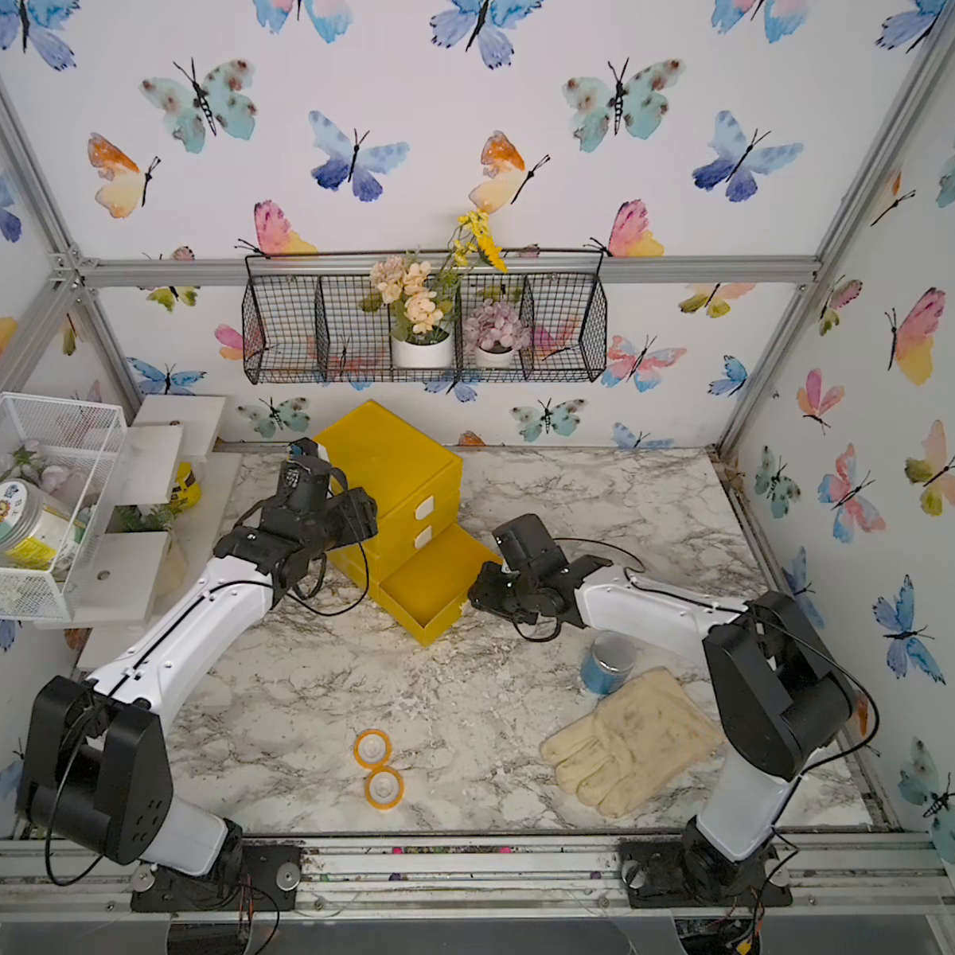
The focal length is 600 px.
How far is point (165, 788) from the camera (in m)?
0.47
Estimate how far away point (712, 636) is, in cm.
50.8
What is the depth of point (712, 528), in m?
1.12
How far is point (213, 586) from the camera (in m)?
0.55
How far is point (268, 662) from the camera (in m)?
0.95
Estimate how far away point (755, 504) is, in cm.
119.2
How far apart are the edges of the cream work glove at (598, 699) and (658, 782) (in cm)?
12.9
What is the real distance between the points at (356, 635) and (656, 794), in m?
0.49
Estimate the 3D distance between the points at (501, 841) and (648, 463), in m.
0.77
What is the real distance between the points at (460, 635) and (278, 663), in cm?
29.3
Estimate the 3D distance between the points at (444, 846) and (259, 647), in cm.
40.3
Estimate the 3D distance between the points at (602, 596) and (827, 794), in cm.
50.7
